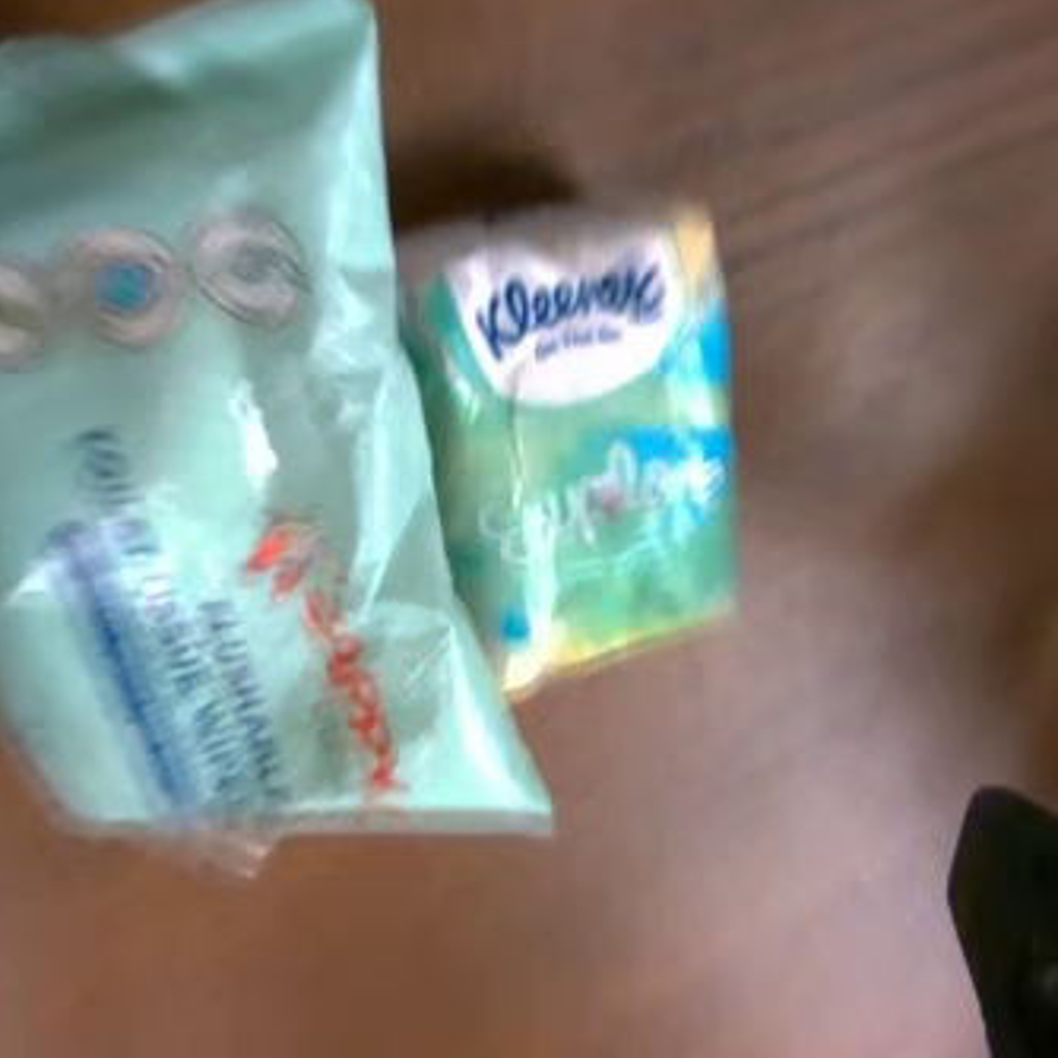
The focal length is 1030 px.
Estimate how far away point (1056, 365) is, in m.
0.228
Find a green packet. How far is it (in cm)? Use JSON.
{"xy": [87, 223], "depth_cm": 11.4}
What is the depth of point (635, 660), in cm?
21.6
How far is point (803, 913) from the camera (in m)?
0.268
